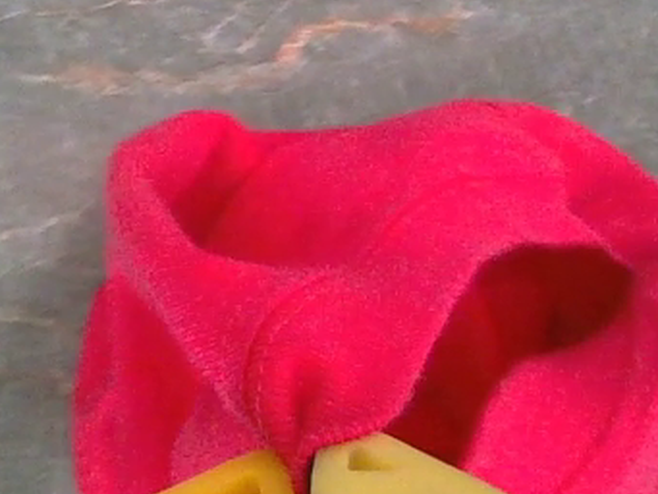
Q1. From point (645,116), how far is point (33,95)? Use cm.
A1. Approximately 26.1 cm

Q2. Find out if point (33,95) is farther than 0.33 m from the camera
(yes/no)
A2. No

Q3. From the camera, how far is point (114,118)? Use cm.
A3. Approximately 25.7 cm

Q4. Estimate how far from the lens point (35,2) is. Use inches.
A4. Approximately 9.8 in

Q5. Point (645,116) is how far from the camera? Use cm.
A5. Approximately 34.5 cm

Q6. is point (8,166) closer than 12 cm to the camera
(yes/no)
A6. No

